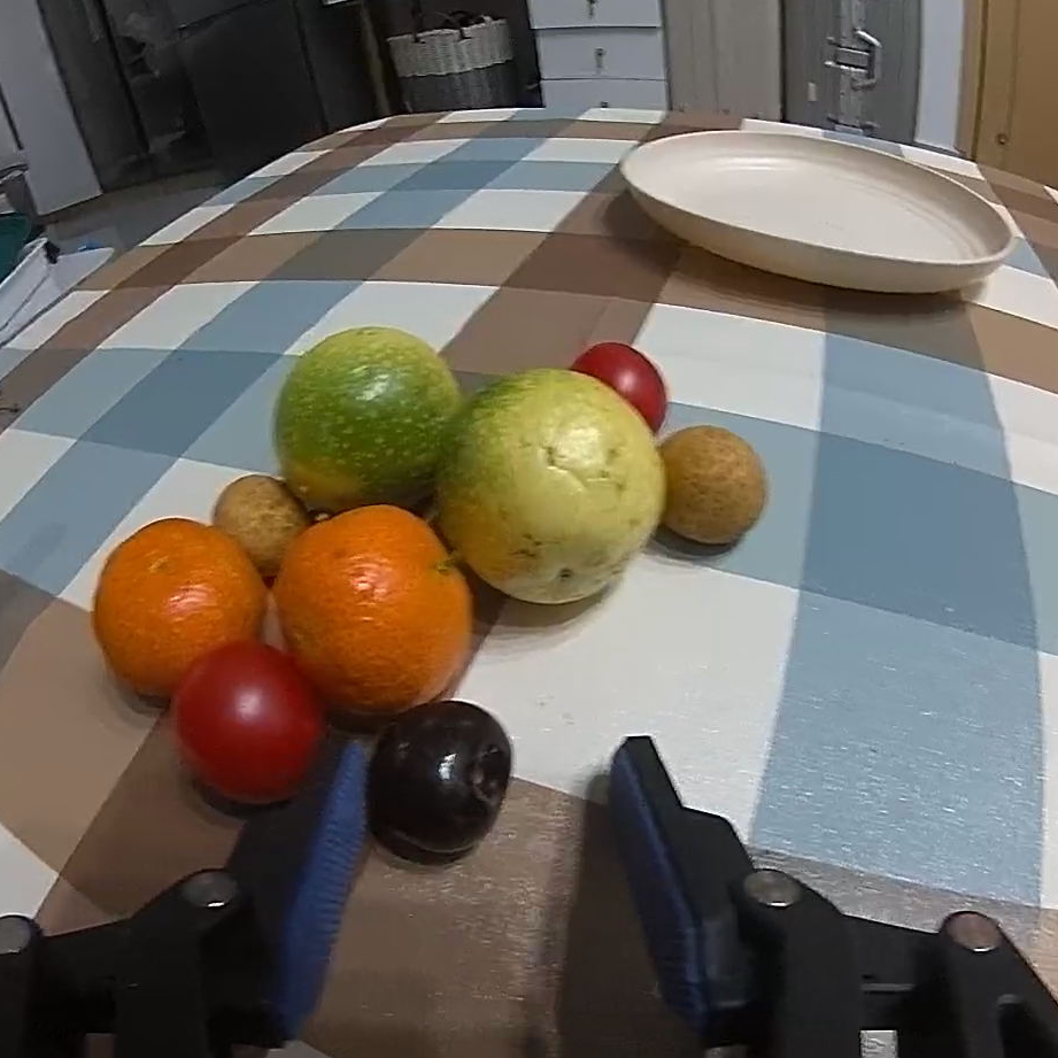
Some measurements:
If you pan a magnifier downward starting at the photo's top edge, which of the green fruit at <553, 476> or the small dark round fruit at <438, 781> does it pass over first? The green fruit.
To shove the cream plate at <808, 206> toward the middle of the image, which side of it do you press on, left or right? Right.
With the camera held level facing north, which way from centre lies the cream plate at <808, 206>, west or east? East.
